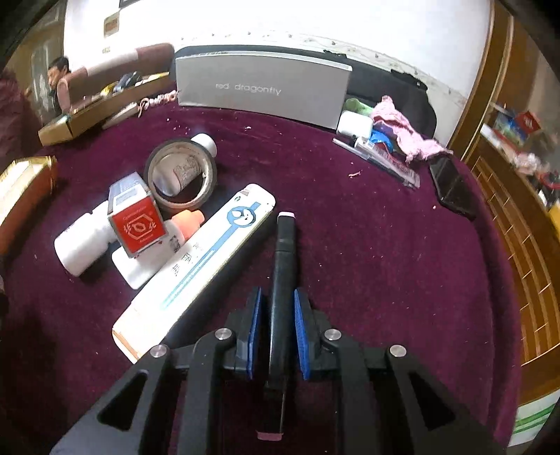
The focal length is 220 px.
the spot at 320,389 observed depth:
0.095 m
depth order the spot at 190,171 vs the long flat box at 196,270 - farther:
the spot at 190,171
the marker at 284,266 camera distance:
0.127 m
